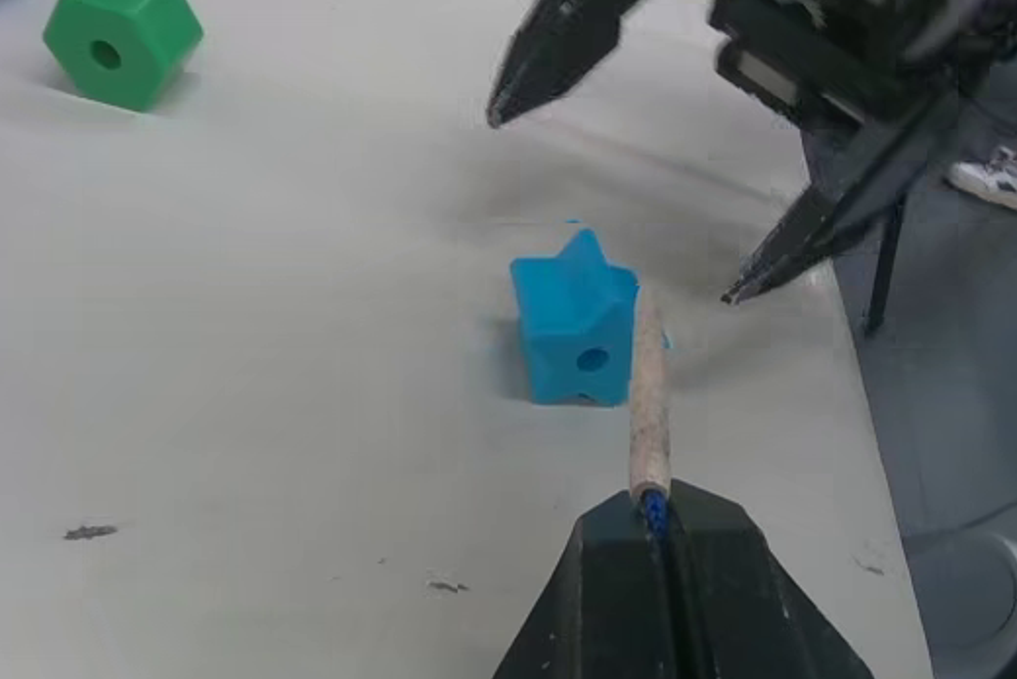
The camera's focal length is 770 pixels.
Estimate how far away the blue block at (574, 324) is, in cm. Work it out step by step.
Real span ≈ 3.8 cm
Endpoints: (574, 237), (574, 398)
Span in pixels = 398 - 237 = 161 px
Depth = focal length · real span / span in pixels = 770 · 3.8 / 161 = 18.2 cm
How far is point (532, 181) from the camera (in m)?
0.253
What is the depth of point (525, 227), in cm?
23.3
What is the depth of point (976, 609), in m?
0.340
